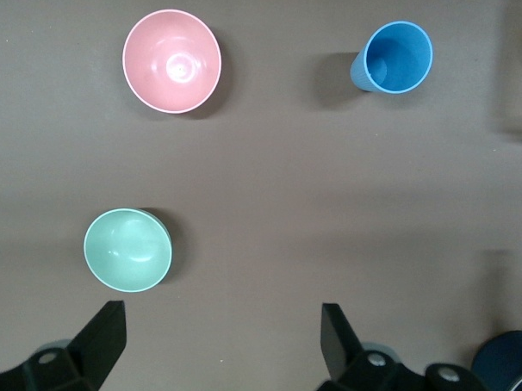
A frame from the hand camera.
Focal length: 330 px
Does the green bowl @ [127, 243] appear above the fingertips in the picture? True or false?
True.
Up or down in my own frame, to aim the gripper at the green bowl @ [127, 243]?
Shift down.
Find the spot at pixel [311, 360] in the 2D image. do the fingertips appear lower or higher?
The fingertips are higher in the 2D image.
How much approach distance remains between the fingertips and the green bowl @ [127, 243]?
It's 38.6 centimetres.
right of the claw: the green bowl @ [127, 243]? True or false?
false
